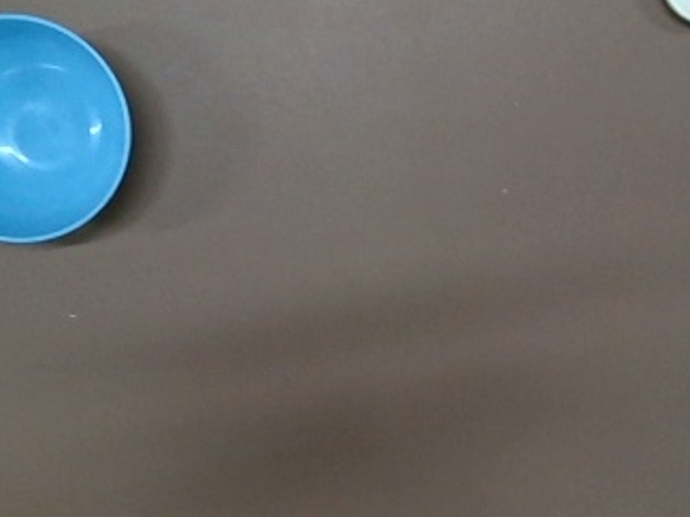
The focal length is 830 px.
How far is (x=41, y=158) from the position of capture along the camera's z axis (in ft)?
1.782

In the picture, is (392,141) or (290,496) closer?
(392,141)

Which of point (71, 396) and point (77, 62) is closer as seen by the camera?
point (77, 62)

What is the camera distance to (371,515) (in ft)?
1.915

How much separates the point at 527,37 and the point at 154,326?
0.315m

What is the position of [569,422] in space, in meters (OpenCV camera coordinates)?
(0.158, 0.115, 0.573)

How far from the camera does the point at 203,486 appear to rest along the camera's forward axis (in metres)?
0.581

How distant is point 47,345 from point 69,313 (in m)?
0.027

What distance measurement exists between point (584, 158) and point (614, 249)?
66 millimetres

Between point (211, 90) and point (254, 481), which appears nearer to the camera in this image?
point (211, 90)

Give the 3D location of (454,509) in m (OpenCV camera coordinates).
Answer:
(0.078, 0.177, 0.583)

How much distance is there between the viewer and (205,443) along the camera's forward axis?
22.69 inches

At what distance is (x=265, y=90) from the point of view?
0.541 m

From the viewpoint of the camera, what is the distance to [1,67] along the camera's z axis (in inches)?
20.55

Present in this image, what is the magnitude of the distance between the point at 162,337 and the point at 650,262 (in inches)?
13.23

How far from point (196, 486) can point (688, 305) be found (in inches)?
14.30

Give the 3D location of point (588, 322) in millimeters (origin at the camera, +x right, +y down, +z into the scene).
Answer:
(168, 44, 563)

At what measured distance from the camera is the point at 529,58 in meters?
0.537

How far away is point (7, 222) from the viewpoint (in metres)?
0.530

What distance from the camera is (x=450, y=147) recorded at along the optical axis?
21.50 inches

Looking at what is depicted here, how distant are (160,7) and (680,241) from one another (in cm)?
38.0
